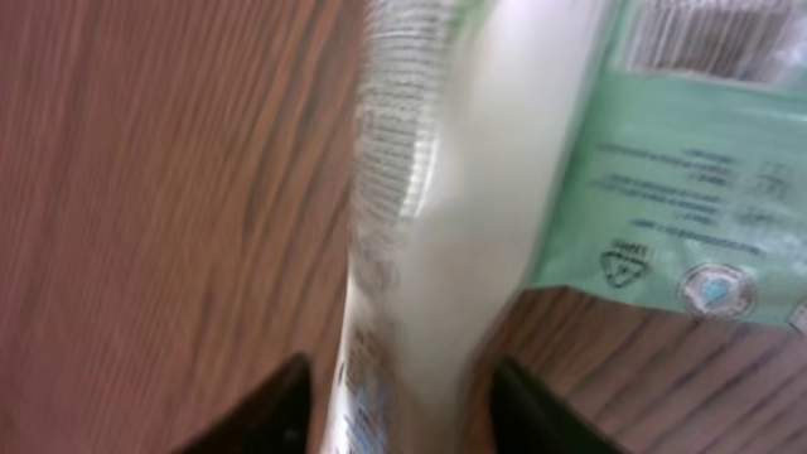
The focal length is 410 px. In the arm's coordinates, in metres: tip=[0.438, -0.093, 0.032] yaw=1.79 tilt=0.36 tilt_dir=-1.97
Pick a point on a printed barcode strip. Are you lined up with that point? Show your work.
Printed barcode strip: at (715, 38)
Where the gripper would land: (435, 309)
Error right in the image ≈ 0.064 m
Error up in the image ≈ 0.077 m
Image right, in the arm's axes = (cos(yaw), sin(yaw)) = (cos(1.79), sin(1.79)) = (-0.217, 0.976)
Image up, in the arm's axes = (-sin(yaw), cos(yaw)) = (-0.976, -0.217)
Move = error right × image right + error up × image up = 0.064 × (-0.217, 0.976) + 0.077 × (-0.976, -0.217) = (-0.089, 0.046) m
New position = tip + move = (0.438, -0.093) + (-0.089, 0.046) = (0.349, -0.047) m
Distance to move = √((-0.089)² + 0.046²) = 0.100 m
Lined up (within 0.02 m)? 0.100 ≥ 0.02, so no
